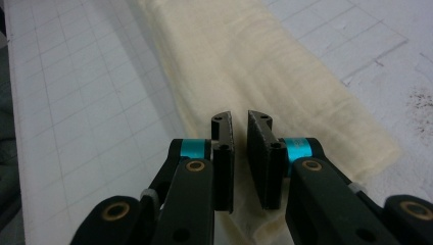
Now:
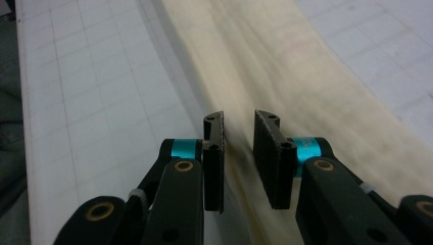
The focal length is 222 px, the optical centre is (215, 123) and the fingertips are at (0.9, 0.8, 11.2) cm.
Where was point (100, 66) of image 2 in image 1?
[81, 72]
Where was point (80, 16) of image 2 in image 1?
[62, 30]
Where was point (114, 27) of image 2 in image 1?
[92, 35]
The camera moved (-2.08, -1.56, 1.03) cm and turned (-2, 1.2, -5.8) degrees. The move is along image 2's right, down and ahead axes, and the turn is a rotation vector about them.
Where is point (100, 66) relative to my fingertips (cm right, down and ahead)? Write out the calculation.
Match in image 1: (81, 72)
Lens distortion: small
Corrected for the turn = (81, 72) rotated by (2, -1.2, 5.8) degrees = (80, 49)
Parallax in x = 80 - 100 = -20 px
Pixels from centre = 80 - 215 = -135 px
Depth = (focal length * move right - pixels from centre * move ahead) / parallax = (222 * (-2.08) - (-135) * 1.03) / (-20) = (-461.76 - (-139.05)) / (-20) = -322.71 / (-20) = 16.1 cm
Right of the camera = (x - centre x) * depth / focal length = (100 - 215) * 16.1 / 222 = -8.3 cm
Down from the camera = (y - centre y) * depth / focal length = (66 - 123) * 16.1 / 222 = -4.1 cm
Offset = (right, down, depth) - fingertips = (-8.3, -4.1, 16.1) - (0.9, 0.8, 11.2) = (-9.2, -4.9, 4.9) cm
Is that point where the fingertips would close? no
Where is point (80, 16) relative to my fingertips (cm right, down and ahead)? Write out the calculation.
Match in image 1: (62, 30)
Lens distortion: small
Corrected for the turn = (62, 30) rotated by (2, -1.2, 5.8) degrees = (63, 4)
Parallax in x = 63 - 80 = -17 px
Pixels from centre = 63 - 215 = -152 px
Depth = (focal length * move right - pixels from centre * move ahead) / parallax = (222 * (-2.08) - (-152) * 1.03) / (-17) = (-461.76 - (-156.56)) / (-17) = -305.2 / (-17) = 18.0 cm
Right of the camera = (x - centre x) * depth / focal length = (80 - 215) * 18.0 / 222 = -10.9 cm
Down from the camera = (y - centre y) * depth / focal length = (16 - 123) * 18.0 / 222 = -8.7 cm
Offset = (right, down, depth) - fingertips = (-10.9, -8.7, 18.0) - (0.9, 0.8, 11.2) = (-11.8, -9.5, 6.8) cm
Is that point where the fingertips would close? no
